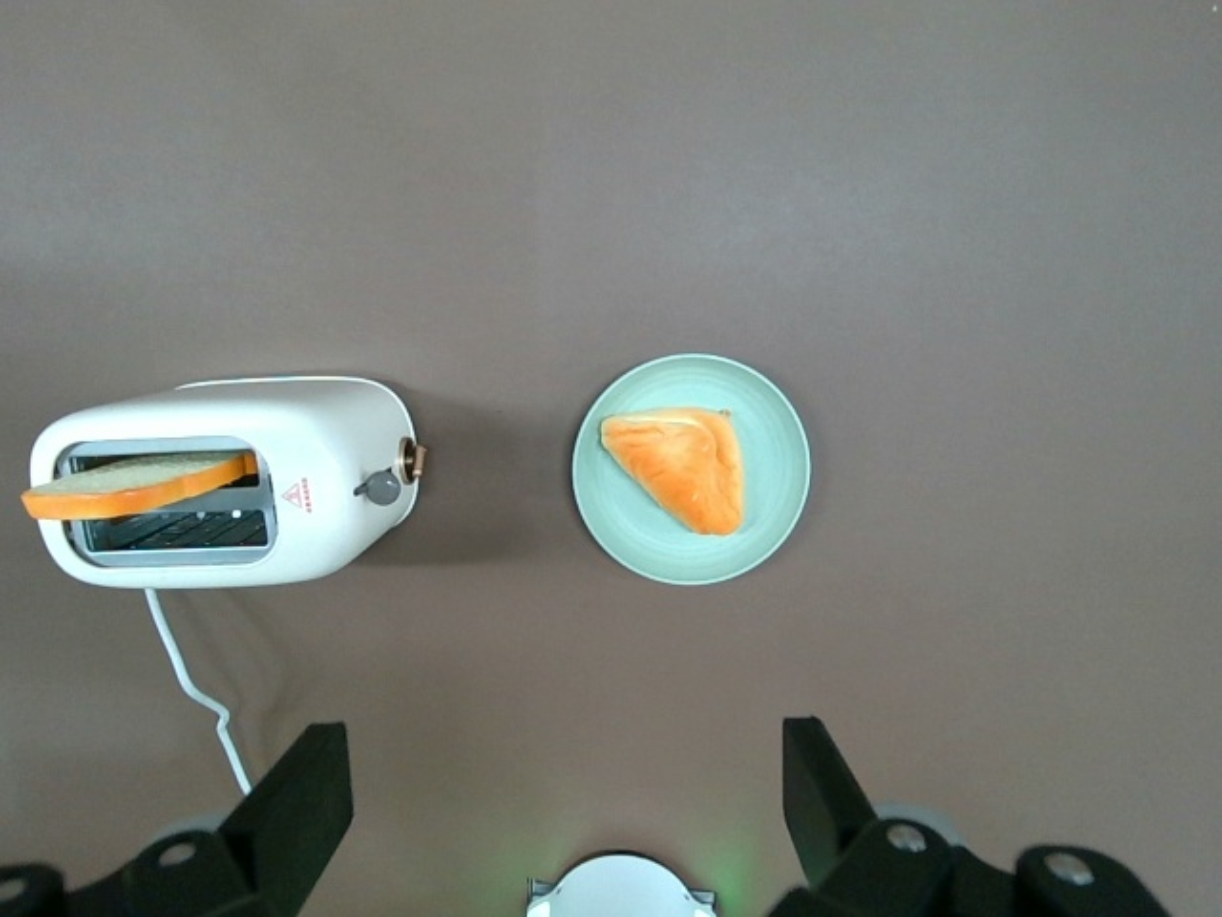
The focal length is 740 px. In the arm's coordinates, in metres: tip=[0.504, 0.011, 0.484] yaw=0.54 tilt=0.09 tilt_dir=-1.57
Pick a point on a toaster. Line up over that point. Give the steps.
Toaster: pixel (329, 482)
Going straight down, the gripper lands at: (634, 411)
Error right in the image: about -0.199 m
Error up in the image: about -0.024 m
Image right, in the arm's axes = (cos(yaw), sin(yaw)) = (cos(0.54), sin(0.54)) = (0.858, 0.514)
Image up, in the arm's axes = (-sin(yaw), cos(yaw)) = (-0.514, 0.858)
Move = error right * image right + error up * image up = -0.199 * (0.858, 0.514) + (-0.024) * (-0.514, 0.858) = (-0.158, -0.123) m
Goal = tip + move = (0.504, 0.011) + (-0.158, -0.123) = (0.346, -0.112) m
Distance to move = sqrt((-0.158)^2 + (-0.123)^2) = 0.200 m
Lined up to begin with (within 0.02 m)? 0.200 >= 0.02, so no
